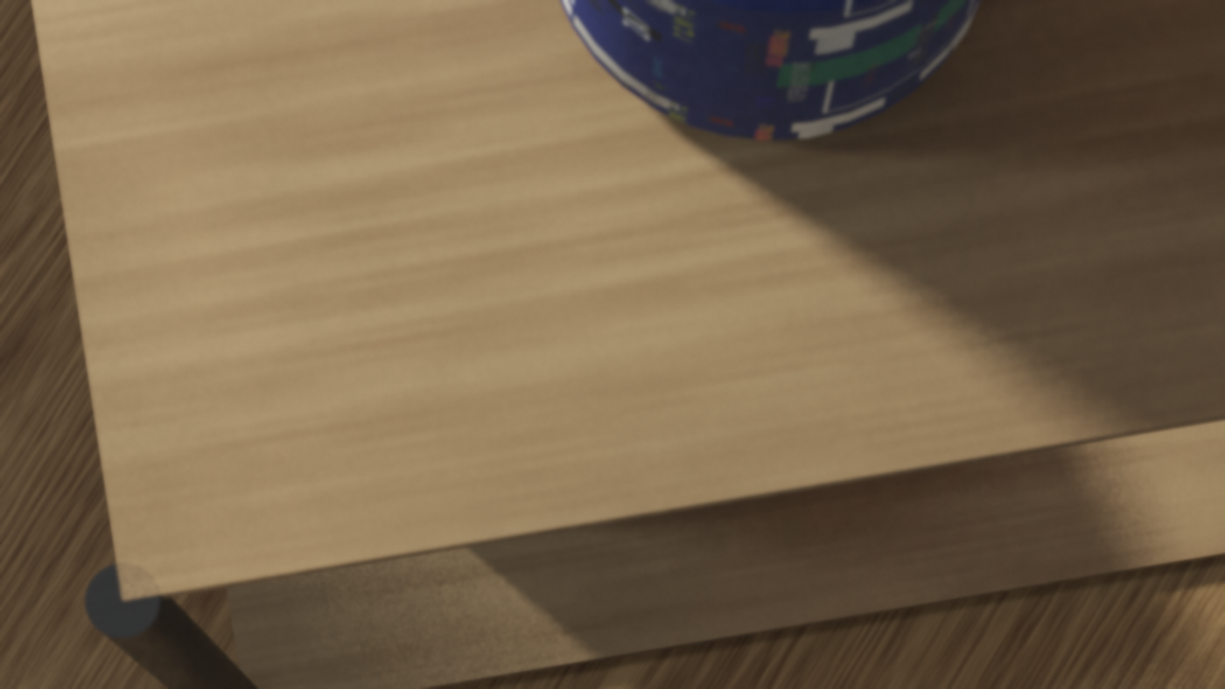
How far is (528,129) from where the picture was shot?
0.669 metres

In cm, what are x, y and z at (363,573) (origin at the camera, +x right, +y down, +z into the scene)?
(-5.1, 4.6, 88.5)

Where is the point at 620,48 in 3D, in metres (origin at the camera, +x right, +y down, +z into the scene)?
(0.001, -0.043, 0.640)

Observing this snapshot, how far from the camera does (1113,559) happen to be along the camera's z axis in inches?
34.86

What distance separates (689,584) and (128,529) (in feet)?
0.800

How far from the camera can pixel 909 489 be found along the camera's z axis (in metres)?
0.888

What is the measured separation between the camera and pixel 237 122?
0.669m

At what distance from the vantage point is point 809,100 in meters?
0.637

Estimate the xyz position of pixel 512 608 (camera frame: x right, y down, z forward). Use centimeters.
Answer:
(-2.0, 5.4, 88.4)

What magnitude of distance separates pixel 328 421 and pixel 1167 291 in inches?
5.09

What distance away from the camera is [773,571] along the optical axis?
34.84 inches

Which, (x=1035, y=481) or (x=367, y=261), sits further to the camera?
(x=1035, y=481)

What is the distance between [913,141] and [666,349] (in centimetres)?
5.0

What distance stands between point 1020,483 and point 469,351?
250 mm

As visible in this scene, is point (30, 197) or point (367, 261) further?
point (30, 197)

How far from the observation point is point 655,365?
0.663 m

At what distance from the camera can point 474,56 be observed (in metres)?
0.671

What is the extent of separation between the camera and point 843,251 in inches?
26.20

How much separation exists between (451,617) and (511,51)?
0.774 ft

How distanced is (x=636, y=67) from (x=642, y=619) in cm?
25.8
